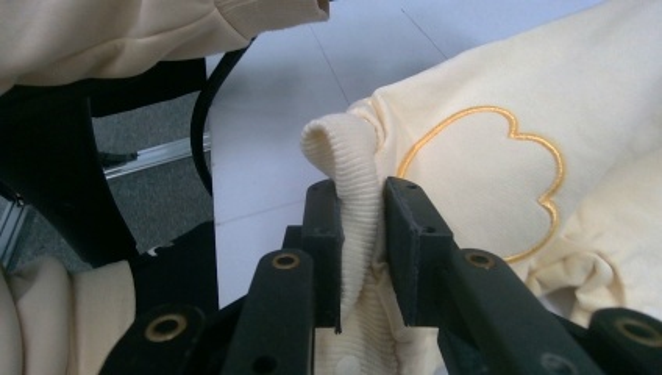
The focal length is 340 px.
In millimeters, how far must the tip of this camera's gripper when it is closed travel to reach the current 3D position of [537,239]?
101

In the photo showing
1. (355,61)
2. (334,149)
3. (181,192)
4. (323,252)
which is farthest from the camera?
(181,192)

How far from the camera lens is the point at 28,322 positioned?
21.9cm

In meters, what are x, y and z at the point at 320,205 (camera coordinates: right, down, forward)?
(-0.002, 0.005, 0.095)

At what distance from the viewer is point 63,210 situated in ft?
1.044

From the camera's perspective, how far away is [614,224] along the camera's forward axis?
0.165m

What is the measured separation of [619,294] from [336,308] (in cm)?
13.8

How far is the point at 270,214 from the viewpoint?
0.669 feet

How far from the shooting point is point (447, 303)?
0.073m

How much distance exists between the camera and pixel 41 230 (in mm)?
1064

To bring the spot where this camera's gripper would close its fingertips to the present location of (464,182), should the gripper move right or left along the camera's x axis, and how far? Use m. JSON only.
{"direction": "right", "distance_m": 0.057}

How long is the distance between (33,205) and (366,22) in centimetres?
36.1

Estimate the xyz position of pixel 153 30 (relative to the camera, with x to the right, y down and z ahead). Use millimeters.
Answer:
(-111, -99, 212)

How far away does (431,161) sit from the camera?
0.168 metres

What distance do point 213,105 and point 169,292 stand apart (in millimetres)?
149

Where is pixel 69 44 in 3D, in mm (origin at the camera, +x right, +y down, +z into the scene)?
(-158, -87, 204)

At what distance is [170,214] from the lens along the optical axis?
3.291 feet

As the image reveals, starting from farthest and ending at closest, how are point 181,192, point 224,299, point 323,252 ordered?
point 181,192 > point 224,299 > point 323,252

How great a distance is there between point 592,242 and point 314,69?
0.227 meters

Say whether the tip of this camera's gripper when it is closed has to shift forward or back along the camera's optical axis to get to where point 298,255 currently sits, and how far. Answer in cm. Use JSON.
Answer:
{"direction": "back", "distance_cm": 4.0}

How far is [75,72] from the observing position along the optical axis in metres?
0.221

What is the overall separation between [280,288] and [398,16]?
1.079ft

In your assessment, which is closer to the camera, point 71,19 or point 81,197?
point 71,19

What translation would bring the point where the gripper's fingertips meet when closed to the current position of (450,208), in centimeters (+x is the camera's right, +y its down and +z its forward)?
(4.9, 0.2, 5.0)

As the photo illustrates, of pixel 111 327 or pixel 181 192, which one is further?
pixel 181 192

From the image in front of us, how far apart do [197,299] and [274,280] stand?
213 millimetres

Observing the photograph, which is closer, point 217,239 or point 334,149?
point 334,149
